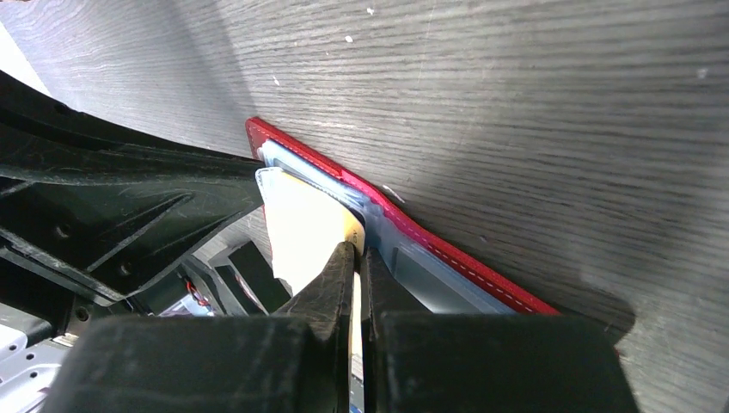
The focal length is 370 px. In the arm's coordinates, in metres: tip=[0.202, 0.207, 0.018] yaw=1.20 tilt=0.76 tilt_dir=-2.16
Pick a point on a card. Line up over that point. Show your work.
Card: pixel (303, 225)
Spot straight below the gripper: (372, 239)
Error right in the picture ≈ -0.036 m
Error up in the picture ≈ -0.010 m (measured parallel to the ground, though from here the point appears above the landing spot)
Picture right, in the arm's axes = (cos(yaw), sin(yaw)) = (cos(1.20), sin(1.20)) = (0.362, 0.932)
Picture up, in the arm's axes = (-sin(yaw), cos(yaw)) = (-0.932, 0.362)
Move = error right · picture right + error up · picture up = -0.036 · (0.362, 0.932) + (-0.010) · (-0.932, 0.362) = (-0.004, -0.037) m
Target = tip + move = (0.202, 0.207) + (-0.004, -0.037) = (0.198, 0.170) m
Length of the move = √((-0.004)² + (-0.037)²) = 0.037 m
Already lined up (within 0.02 m)? 0.037 ≥ 0.02, so no
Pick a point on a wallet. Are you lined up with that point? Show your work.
Wallet: pixel (448, 255)
Spot straight below the gripper: (372, 239)
Error right in the picture ≈ 0.034 m
Error up in the picture ≈ 0.020 m (measured parallel to the ground, though from here the point appears below the landing spot)
Picture right, in the arm's axes = (cos(yaw), sin(yaw)) = (cos(1.20), sin(1.20)) = (0.362, 0.932)
Picture up, in the arm's axes = (-sin(yaw), cos(yaw)) = (-0.932, 0.362)
Move = error right · picture right + error up · picture up = 0.034 · (0.362, 0.932) + 0.020 · (-0.932, 0.362) = (-0.006, 0.039) m
Target = tip + move = (0.202, 0.207) + (-0.006, 0.039) = (0.196, 0.246) m
Length of the move = √((-0.006)² + 0.039²) = 0.039 m
Lined up (within 0.02 m)? 0.039 ≥ 0.02, so no
